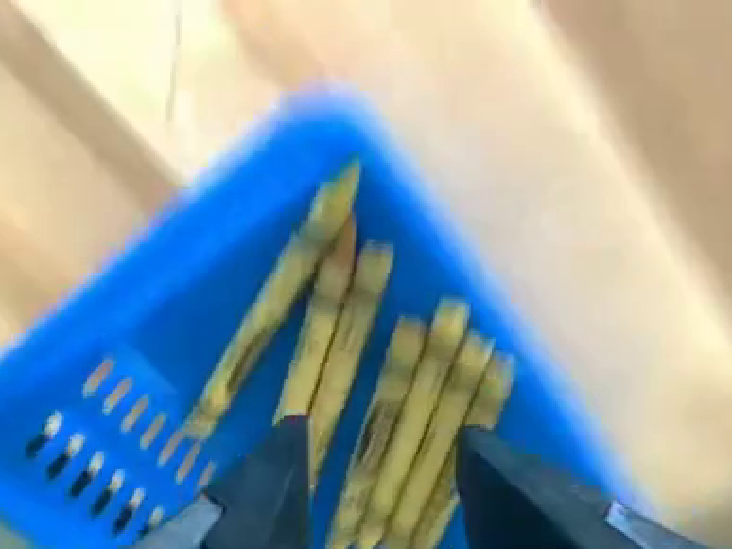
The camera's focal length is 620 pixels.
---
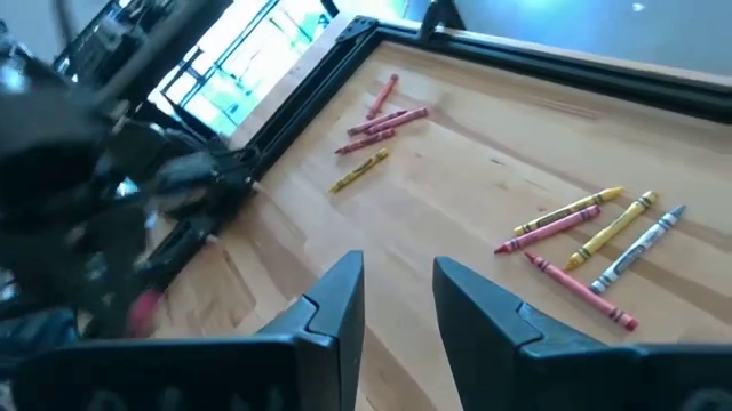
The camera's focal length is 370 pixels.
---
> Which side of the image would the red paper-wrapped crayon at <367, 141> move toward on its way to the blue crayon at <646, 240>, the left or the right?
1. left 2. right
2
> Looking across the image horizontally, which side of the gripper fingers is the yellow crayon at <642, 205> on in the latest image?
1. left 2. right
2
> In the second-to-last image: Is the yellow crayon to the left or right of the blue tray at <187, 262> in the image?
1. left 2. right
2
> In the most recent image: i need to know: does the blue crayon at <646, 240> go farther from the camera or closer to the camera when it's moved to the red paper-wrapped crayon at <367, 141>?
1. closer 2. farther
2
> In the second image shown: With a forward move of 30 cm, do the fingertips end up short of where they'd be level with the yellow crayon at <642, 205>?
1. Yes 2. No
2
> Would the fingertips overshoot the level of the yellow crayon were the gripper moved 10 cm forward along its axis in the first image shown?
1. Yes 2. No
1
